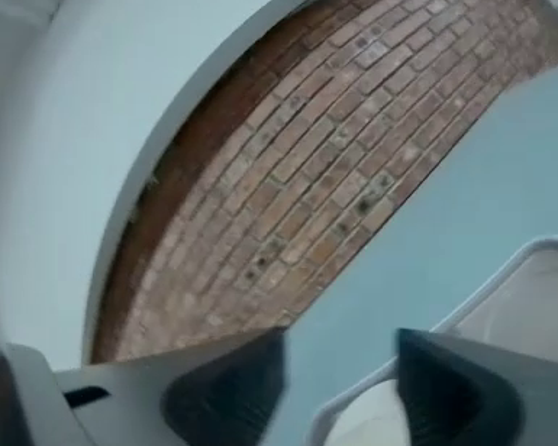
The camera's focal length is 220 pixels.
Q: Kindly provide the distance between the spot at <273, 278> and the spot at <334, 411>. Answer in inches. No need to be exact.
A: The segment joining the spot at <273, 278> and the spot at <334, 411> has a length of 20 in.
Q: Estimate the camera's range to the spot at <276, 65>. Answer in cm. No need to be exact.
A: The z-distance from the camera to the spot at <276, 65> is 64 cm.
